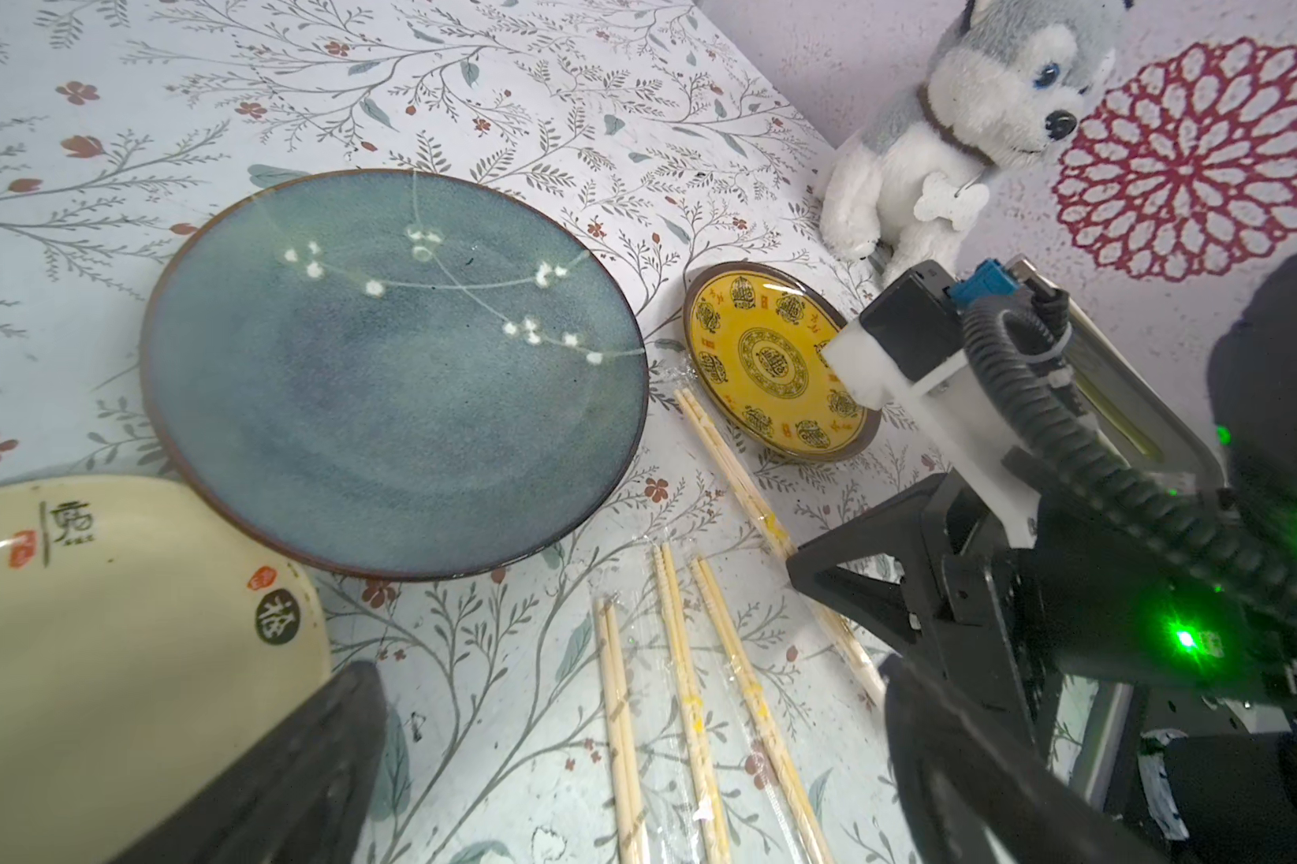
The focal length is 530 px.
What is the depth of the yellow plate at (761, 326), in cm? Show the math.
Actual span ≈ 14.7 cm
Edge pixels: (740, 263), (812, 459)
Apparent span = √((812 - 740)² + (459 - 263)²) = 209 px
Distance = focal length · actual span / apparent span = 530 · 14.7 / 209 = 37.3 cm
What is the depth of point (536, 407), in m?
0.259
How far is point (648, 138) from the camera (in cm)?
45.8
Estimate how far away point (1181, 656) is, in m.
0.147
